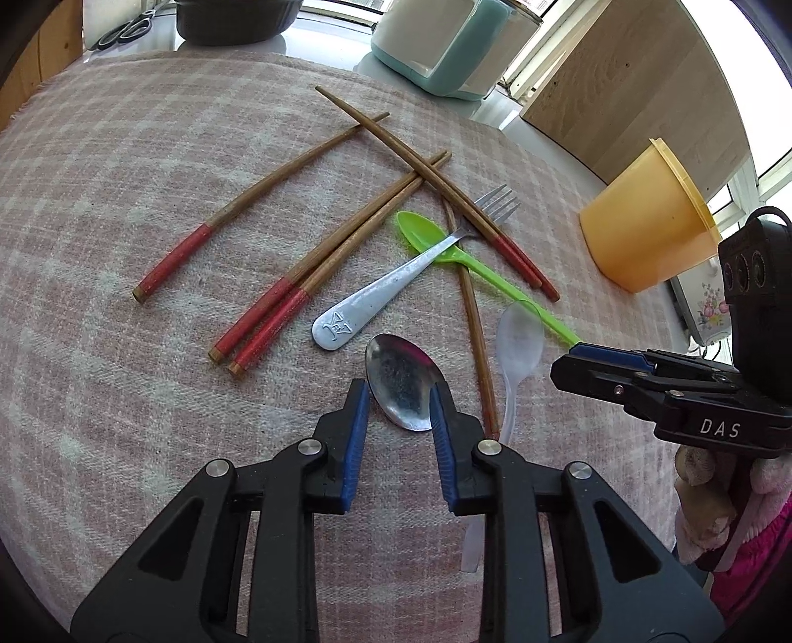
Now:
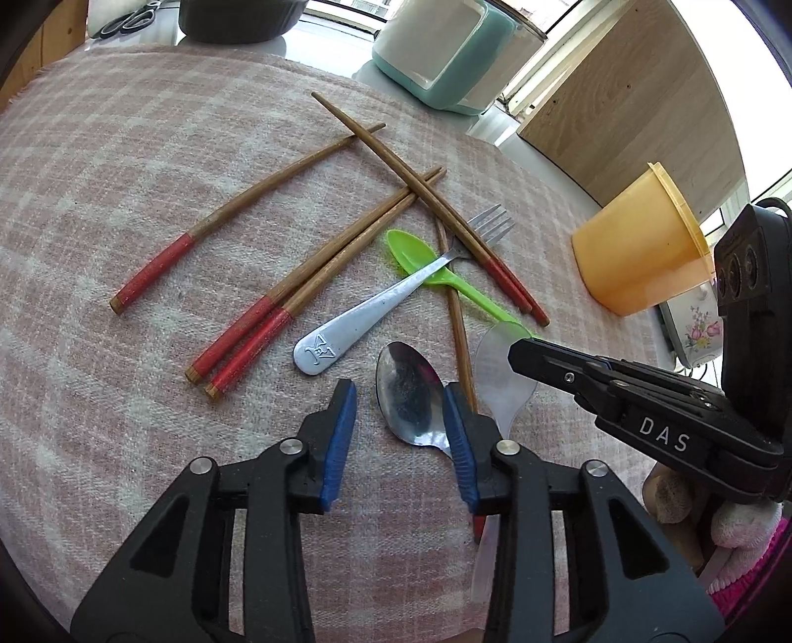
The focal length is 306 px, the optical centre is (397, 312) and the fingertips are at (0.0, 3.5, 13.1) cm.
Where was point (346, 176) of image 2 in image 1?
[354, 163]
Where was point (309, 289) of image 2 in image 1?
[325, 270]
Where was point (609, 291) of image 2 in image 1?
[618, 267]
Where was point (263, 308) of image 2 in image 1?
[281, 289]
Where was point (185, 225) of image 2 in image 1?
[202, 217]
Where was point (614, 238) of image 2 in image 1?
[620, 214]
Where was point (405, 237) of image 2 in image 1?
[414, 218]
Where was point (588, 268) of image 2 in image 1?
[596, 245]
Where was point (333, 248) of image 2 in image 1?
[345, 231]
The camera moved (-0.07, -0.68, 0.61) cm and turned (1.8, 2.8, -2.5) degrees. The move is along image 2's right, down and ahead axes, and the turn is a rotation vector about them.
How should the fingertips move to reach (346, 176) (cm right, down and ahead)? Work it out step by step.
In image 1: (354, 163)
Lens distortion: small
With the camera's turn undone = (354, 163) rotated by (-1.8, -2.8, 2.5) degrees = (346, 172)
Disparity in y = 172 - 176 = -4 px, too small to triangulate
Depth by eye: about 17.4 cm
Right of the camera: about -3.1 cm
Down from the camera: about -8.4 cm
Offset = (right, down, depth) - fingertips = (-3.1, -8.4, 17.4) - (0.0, 3.5, 13.1) = (-3.1, -11.9, 4.3) cm
Between the fingers? no
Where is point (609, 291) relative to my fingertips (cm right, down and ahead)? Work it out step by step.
In image 1: (618, 267)
Lens distortion: too large to triangulate
Depth by eye: about 25.8 cm
Right of the camera: about 21.8 cm
Down from the camera: about -2.1 cm
Offset = (right, down, depth) - fingertips = (21.8, -2.1, 25.8) - (0.0, 3.5, 13.1) = (21.8, -5.6, 12.7) cm
Between the fingers? no
